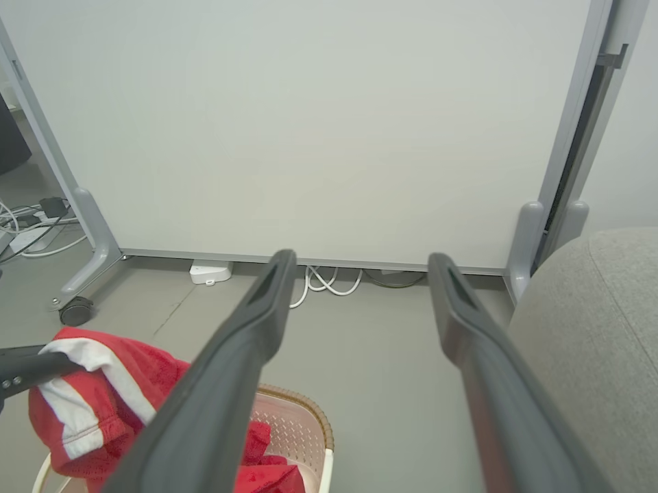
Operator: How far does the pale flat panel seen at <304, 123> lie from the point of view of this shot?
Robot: 583 mm
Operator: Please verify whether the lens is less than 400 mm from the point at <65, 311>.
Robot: No
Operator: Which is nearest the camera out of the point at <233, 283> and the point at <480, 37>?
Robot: The point at <480, 37>
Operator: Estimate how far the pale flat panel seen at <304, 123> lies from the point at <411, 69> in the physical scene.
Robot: 197 mm
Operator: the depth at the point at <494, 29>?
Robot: 442 mm
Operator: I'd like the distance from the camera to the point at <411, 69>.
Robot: 497 mm
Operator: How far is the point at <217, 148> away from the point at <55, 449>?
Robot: 521 mm
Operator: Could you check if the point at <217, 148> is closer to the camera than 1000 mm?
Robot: Yes
